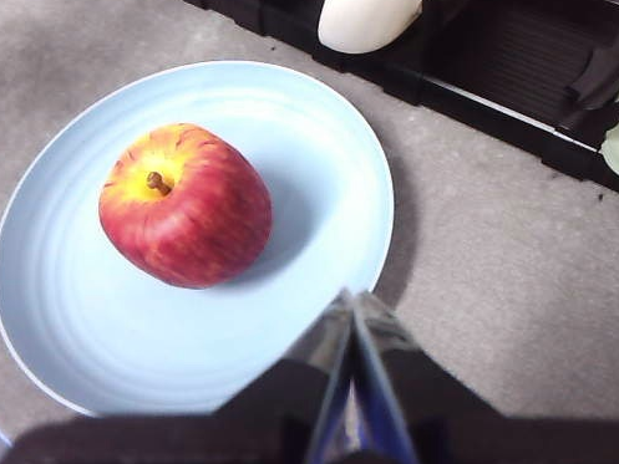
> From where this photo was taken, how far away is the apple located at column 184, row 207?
22.6 centimetres
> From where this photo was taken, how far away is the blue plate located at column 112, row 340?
27.1 centimetres
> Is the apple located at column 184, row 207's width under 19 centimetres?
yes
